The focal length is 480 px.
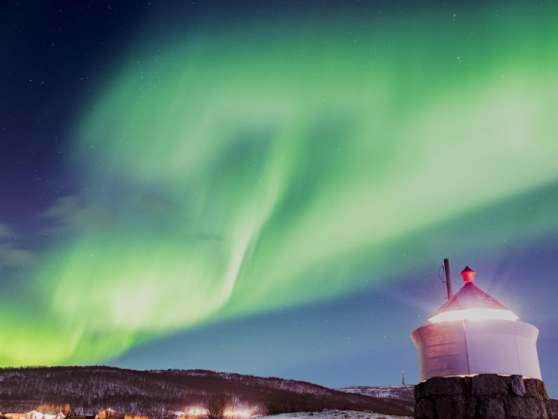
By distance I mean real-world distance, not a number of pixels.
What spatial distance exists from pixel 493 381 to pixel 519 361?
2.18 feet

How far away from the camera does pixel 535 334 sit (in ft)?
29.0

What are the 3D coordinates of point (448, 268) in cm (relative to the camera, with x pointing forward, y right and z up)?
(1081, 376, -132)

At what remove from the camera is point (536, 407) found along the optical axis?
8149 millimetres

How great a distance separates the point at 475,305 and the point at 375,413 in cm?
4401

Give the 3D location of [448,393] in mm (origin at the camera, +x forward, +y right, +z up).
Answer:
(8397, 2909, -3177)

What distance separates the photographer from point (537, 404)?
27.0 feet

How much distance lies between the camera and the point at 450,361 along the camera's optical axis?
27.8ft

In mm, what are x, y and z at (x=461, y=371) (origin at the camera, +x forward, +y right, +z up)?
(8334, 3113, -2766)

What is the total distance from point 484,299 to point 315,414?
44.4m

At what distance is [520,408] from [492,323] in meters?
1.38

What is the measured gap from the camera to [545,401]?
8.59 m

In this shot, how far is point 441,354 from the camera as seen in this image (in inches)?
341

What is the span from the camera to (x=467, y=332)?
849 centimetres

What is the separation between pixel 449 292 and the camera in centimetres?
1040

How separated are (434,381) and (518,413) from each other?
53.1 inches

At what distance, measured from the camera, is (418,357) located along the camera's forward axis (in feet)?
30.4
